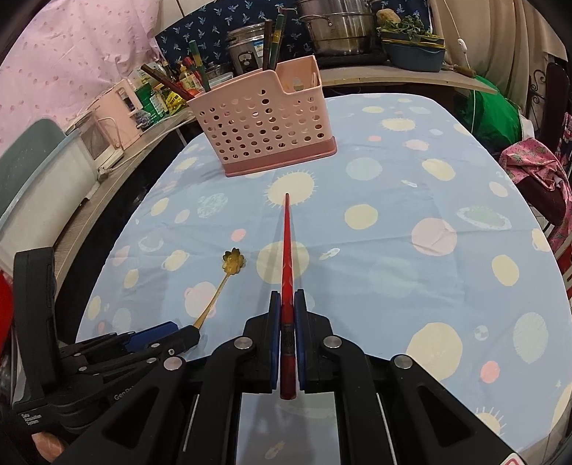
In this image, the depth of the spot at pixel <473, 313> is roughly 129 mm.
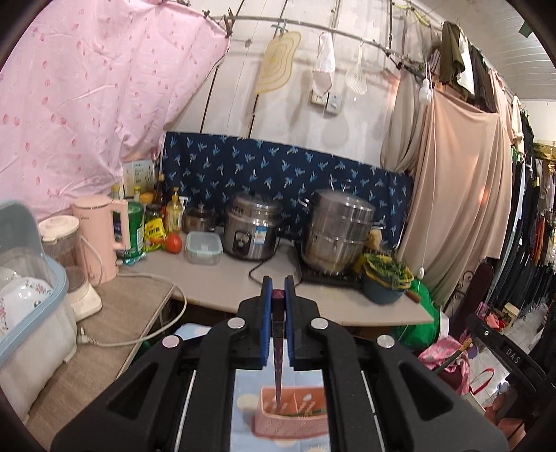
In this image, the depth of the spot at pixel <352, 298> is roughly 801 mm.
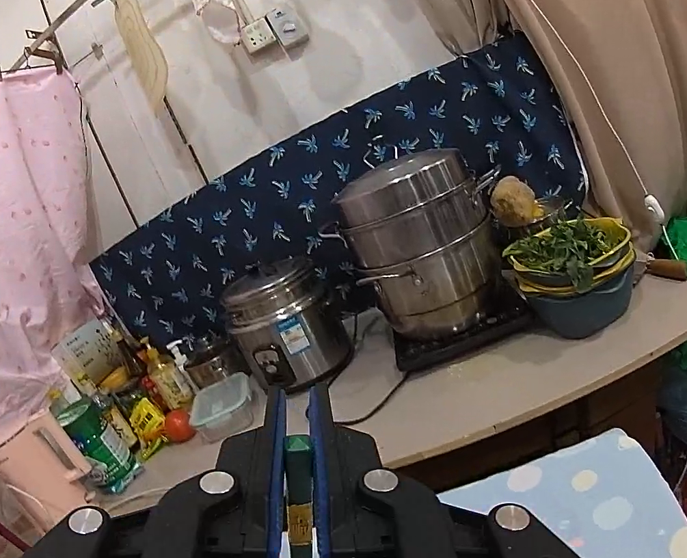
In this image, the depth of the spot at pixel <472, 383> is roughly 686 mm.
